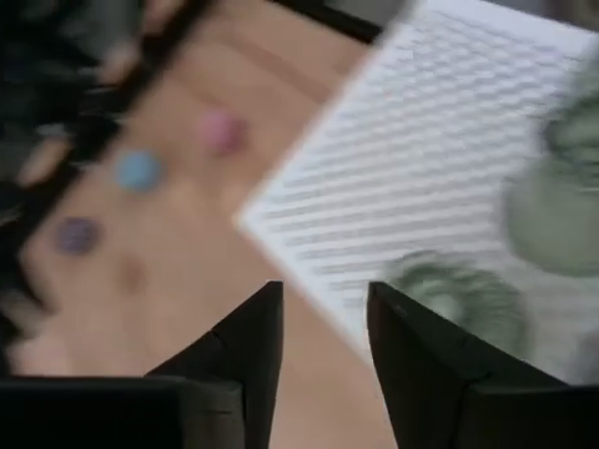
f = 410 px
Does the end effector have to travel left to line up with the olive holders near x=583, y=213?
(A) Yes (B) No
B

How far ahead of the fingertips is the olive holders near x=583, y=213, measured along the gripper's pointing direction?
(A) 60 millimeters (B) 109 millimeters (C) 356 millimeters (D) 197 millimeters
B

